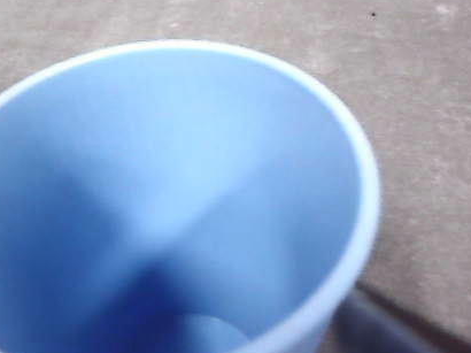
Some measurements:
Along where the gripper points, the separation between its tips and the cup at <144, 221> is 17 mm.
